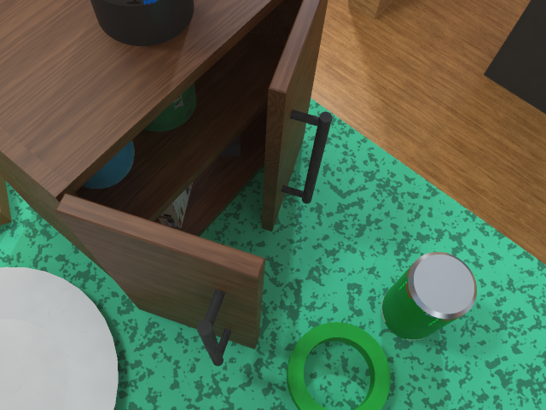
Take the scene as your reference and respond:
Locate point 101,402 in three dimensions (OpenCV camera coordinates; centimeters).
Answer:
(-17.8, 20.4, 54.0)

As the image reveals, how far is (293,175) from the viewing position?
67.3 centimetres

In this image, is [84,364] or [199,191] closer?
[84,364]

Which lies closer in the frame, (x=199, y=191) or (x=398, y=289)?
(x=398, y=289)

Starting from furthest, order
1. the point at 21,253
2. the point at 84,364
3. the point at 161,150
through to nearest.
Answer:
the point at 21,253 > the point at 84,364 > the point at 161,150

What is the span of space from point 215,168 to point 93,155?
308 millimetres

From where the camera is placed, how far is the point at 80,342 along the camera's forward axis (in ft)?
1.86

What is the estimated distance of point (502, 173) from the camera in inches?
59.48

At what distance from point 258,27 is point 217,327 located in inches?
12.48

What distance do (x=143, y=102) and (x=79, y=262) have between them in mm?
310

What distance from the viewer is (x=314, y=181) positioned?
0.54 meters

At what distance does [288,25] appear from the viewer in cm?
52.1

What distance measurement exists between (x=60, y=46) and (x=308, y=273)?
36.4 cm

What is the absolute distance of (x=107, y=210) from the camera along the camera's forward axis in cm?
33.9

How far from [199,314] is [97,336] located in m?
0.14

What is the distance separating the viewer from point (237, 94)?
21.39 inches

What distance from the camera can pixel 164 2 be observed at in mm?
365

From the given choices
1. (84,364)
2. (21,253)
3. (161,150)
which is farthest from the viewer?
(21,253)

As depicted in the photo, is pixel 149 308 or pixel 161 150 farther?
pixel 149 308

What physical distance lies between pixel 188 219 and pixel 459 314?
321 mm

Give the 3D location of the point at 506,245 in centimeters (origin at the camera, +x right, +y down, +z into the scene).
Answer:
(28.8, 5.0, 64.5)

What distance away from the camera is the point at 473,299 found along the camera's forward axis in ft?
1.61

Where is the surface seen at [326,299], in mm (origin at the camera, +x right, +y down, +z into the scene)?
(62, 110, 608)
